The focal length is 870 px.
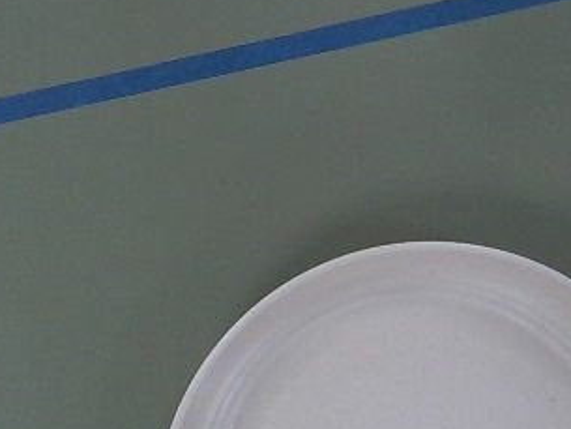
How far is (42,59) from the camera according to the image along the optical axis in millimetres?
342

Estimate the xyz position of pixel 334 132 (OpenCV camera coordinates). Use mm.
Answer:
(19, -33, 347)

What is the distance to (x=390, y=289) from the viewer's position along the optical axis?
0.334 meters

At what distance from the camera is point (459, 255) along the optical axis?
327mm

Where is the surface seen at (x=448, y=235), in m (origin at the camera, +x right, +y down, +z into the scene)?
(0.064, 0.008, 0.348)

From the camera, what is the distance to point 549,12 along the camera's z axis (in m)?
0.353

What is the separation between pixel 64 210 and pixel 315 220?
10.0cm

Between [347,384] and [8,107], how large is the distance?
173mm

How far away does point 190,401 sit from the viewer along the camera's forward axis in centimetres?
31.6

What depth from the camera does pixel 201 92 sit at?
34.5 centimetres

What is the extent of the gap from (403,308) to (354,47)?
0.105 meters

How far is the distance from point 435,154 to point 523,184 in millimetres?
37

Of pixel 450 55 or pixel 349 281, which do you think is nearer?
pixel 349 281

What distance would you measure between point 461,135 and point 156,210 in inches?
4.92

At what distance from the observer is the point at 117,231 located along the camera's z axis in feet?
1.122

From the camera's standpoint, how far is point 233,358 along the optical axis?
0.323 meters

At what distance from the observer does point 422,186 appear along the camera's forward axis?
34.8cm

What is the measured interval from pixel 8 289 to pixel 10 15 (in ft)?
0.357

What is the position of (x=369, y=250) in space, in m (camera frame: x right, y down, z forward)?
(0.031, 0.013, 0.324)
